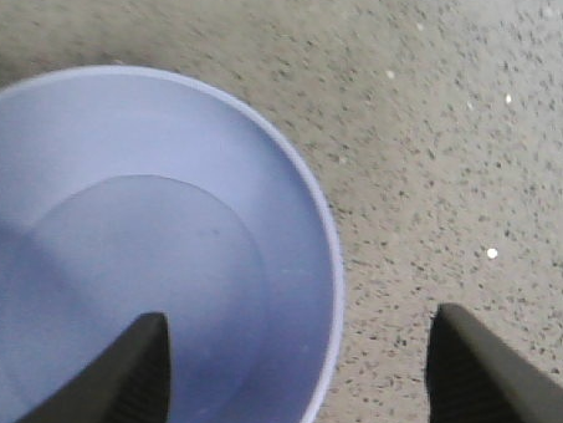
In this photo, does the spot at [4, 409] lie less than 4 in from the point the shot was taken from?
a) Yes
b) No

b)

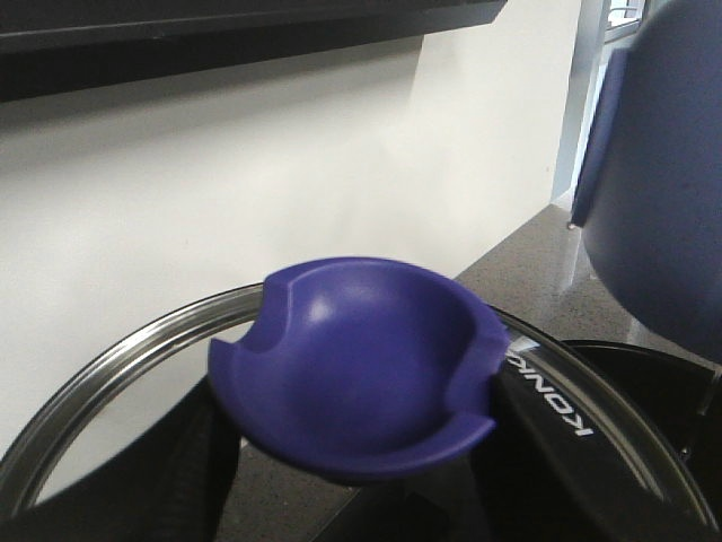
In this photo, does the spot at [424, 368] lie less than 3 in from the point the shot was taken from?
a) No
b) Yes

a)

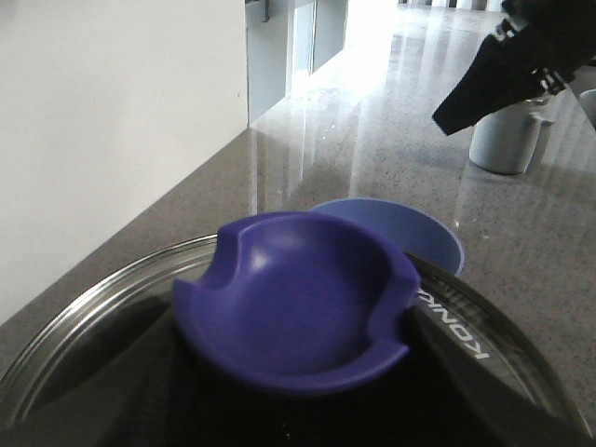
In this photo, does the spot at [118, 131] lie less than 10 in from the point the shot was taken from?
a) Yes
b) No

b)

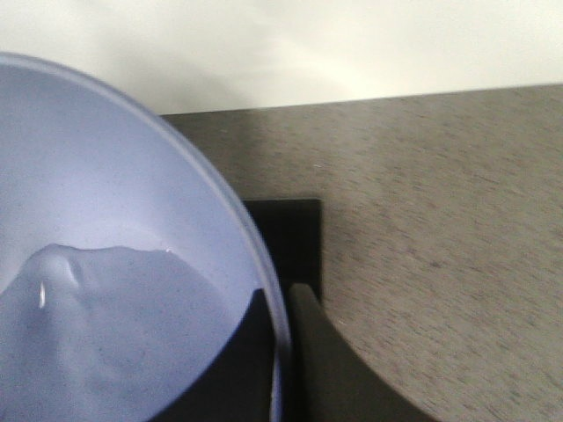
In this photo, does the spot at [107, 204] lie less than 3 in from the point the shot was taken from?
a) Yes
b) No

b)

